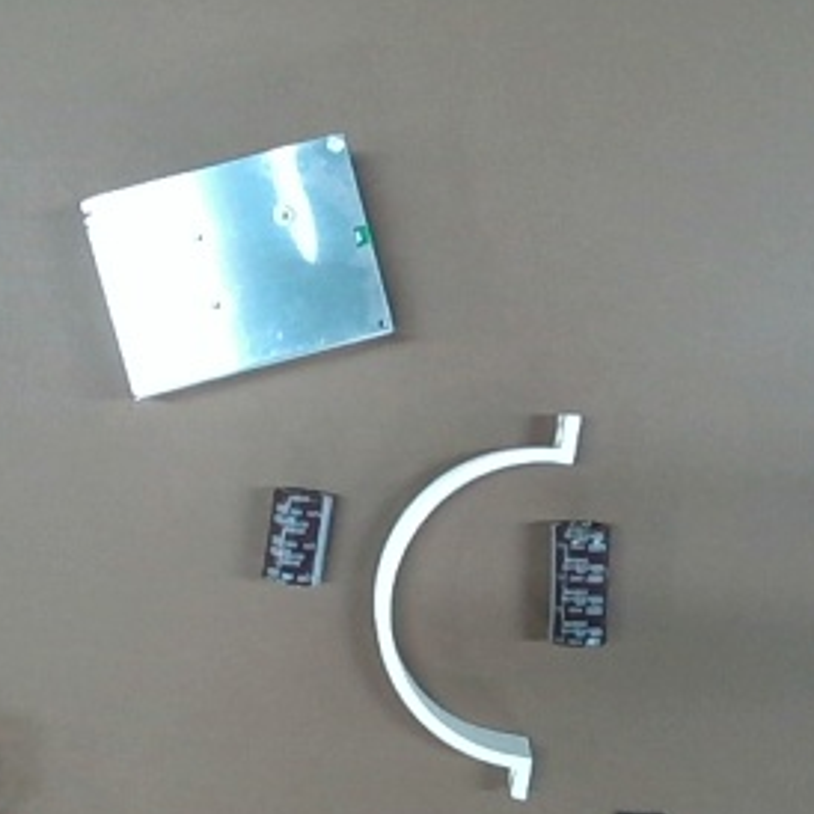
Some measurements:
**60 mm wide hole, the shiny square metal plate pass or not
True or false?**
False.

